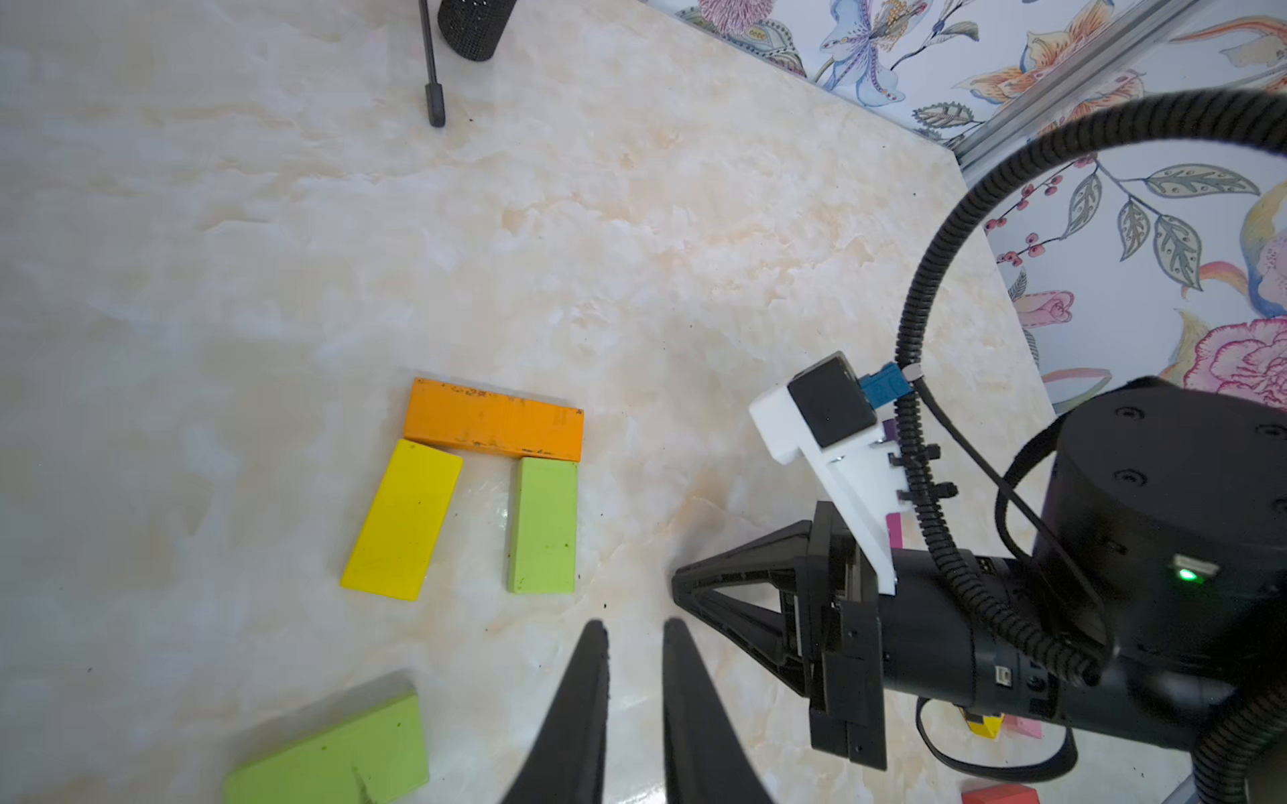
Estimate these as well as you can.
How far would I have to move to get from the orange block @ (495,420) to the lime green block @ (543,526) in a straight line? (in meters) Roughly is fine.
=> 0.06 meters
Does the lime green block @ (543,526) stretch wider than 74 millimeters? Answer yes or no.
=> No
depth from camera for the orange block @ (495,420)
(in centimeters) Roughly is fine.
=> 23 centimeters
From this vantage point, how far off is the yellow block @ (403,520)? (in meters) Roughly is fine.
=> 0.19 meters
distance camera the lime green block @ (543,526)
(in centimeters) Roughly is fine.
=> 22 centimeters
